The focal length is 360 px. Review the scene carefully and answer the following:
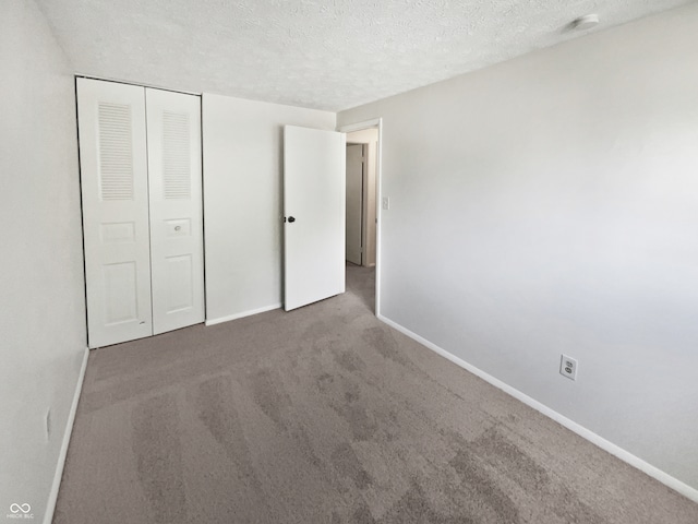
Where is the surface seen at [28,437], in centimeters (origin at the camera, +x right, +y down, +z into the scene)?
(-108, 59, 121)

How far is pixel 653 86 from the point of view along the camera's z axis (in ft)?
5.17

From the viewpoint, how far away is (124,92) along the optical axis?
8.71 feet

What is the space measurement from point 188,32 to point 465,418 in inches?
99.6

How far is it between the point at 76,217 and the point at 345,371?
2.12m

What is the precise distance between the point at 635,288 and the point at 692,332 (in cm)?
26

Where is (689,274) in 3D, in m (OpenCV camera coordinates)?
(1.46, 0.05, 1.53)

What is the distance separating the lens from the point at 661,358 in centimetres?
165

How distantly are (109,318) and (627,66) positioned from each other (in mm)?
3641

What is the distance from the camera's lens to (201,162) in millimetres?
3088

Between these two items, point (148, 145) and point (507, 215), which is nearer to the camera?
point (507, 215)

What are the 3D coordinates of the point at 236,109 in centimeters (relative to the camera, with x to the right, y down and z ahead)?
(-100, -135, 316)

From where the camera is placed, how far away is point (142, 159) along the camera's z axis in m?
2.80

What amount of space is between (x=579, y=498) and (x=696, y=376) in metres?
0.73

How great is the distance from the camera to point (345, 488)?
156cm

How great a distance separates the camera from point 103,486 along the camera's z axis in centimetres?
155

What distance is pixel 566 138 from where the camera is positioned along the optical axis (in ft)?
6.20

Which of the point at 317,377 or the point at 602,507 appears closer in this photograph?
the point at 602,507

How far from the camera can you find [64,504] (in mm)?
1455

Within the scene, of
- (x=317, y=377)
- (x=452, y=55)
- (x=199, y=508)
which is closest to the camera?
(x=199, y=508)

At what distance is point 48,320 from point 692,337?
9.15 ft

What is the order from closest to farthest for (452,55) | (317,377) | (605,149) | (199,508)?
(199,508)
(605,149)
(452,55)
(317,377)

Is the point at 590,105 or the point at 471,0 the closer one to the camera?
the point at 471,0
